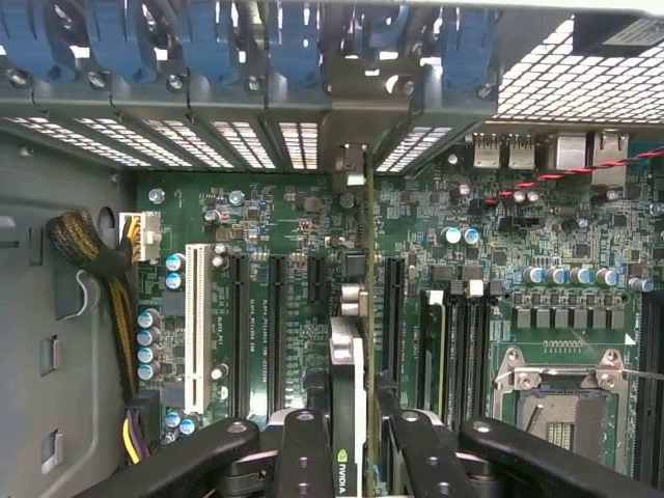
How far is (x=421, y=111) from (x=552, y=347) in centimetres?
17.3

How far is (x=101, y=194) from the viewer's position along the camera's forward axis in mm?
191

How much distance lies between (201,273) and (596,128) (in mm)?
199

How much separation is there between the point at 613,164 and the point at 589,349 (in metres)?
0.110

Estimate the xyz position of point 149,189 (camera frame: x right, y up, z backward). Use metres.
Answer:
(-0.095, 0.034, -0.214)

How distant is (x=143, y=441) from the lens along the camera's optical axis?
7.34 inches

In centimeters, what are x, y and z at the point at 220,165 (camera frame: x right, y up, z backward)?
(-5.3, 4.3, -19.8)

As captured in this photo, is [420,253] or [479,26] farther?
[420,253]

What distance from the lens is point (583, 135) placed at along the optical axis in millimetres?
191

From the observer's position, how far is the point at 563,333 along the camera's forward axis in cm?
22.3

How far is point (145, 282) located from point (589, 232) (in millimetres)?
241

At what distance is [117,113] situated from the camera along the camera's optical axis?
11.4 centimetres

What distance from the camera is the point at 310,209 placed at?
0.708 ft

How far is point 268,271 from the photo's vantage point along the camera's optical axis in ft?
0.712

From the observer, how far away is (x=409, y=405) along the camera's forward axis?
0.220m

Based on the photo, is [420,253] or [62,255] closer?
[62,255]

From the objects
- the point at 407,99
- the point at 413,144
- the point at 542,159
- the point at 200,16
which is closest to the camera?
the point at 200,16
